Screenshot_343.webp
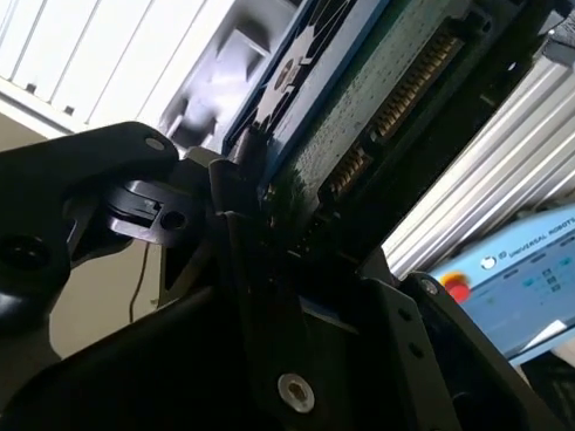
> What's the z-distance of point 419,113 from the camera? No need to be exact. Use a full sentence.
Looking through the camera, point 419,113 is about 9 cm away.
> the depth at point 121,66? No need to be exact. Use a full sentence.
From the viewpoint of this photo, point 121,66 is 44 cm away.
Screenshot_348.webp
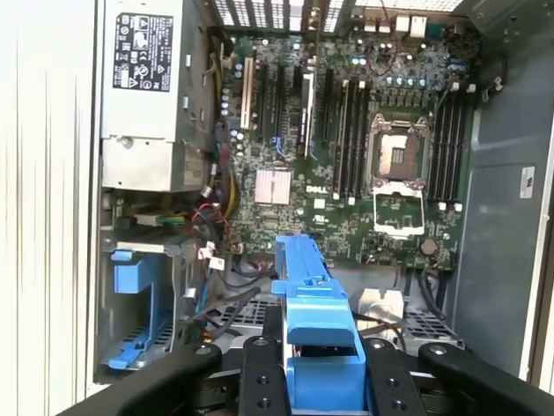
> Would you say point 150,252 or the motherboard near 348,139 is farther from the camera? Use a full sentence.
Comparing the motherboard near 348,139 and point 150,252, the more distant object is the motherboard near 348,139.
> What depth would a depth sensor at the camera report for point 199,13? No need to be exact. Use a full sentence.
The camera sees point 199,13 at a depth of 35 cm.
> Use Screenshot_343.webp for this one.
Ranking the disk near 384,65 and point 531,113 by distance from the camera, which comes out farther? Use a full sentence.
Comparing the disk near 384,65 with point 531,113, the object at greater depth is point 531,113.
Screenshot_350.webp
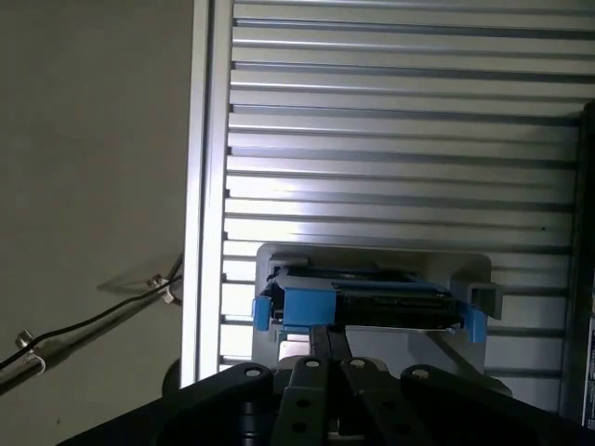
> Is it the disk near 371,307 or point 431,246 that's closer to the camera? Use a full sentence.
Comparing the disk near 371,307 with point 431,246, the nearer to the camera is the disk near 371,307.
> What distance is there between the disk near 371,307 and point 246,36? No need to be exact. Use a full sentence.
The disk near 371,307 and point 246,36 are 28 cm apart.
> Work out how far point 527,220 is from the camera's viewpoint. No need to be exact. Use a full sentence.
The z-distance from the camera to point 527,220 is 34 cm.
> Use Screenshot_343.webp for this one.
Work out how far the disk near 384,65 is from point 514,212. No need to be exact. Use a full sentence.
The real-world distance between the disk near 384,65 and point 514,212 is approximately 51 cm.
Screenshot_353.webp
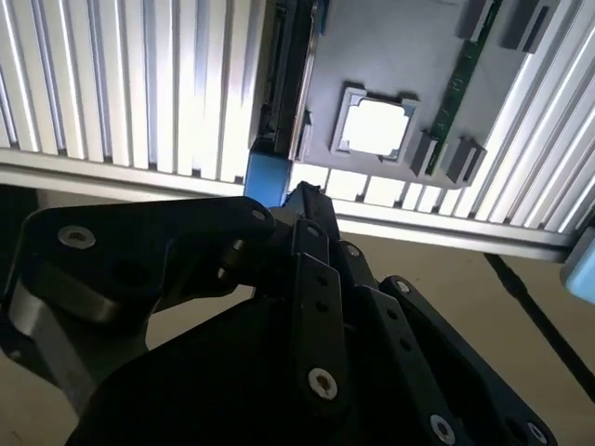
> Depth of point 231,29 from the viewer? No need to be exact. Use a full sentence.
From the viewpoint of this photo, point 231,29 is 28 cm away.
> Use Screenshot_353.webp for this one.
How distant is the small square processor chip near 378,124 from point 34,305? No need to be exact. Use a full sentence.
The real-world distance between point 34,305 and the small square processor chip near 378,124 is approximately 28 cm.
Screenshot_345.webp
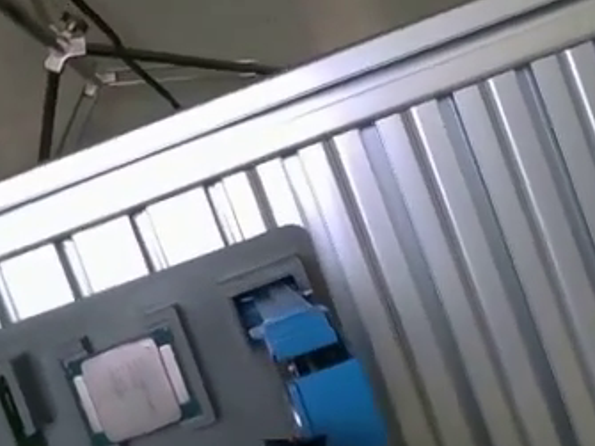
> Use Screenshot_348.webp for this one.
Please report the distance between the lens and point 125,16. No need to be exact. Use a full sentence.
Point 125,16 appears at a camera distance of 30 cm.
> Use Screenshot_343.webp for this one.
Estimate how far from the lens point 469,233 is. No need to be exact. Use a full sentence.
The range from the camera to point 469,233 is 57 cm.
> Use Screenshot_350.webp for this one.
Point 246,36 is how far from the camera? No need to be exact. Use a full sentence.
The scene depth at point 246,36 is 35 cm.
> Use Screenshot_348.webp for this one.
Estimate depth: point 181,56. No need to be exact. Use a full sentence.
The camera sees point 181,56 at a depth of 31 cm.
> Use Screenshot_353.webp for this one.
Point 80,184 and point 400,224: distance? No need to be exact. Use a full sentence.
From point 80,184 to point 400,224 it is 32 cm.
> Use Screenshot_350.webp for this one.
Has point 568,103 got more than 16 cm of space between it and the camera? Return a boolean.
true
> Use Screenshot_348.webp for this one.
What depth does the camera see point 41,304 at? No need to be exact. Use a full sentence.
The image puts point 41,304 at a depth of 32 cm.
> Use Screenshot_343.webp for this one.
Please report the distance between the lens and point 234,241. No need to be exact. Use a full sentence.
Measured from the camera, point 234,241 is 9 cm away.
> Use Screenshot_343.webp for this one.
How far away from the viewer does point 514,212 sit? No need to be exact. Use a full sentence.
From the lens, point 514,212 is about 55 cm away.
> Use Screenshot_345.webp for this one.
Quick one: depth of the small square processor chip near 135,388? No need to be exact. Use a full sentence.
The small square processor chip near 135,388 is at a depth of 32 cm.
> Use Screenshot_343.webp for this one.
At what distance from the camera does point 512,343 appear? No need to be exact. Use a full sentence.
The range from the camera to point 512,343 is 63 cm.
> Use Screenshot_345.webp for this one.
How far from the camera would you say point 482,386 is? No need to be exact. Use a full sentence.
Along the camera's viewing axis, point 482,386 is 35 cm out.
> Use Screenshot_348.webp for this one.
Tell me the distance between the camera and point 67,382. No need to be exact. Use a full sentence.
The depth of point 67,382 is 32 cm.
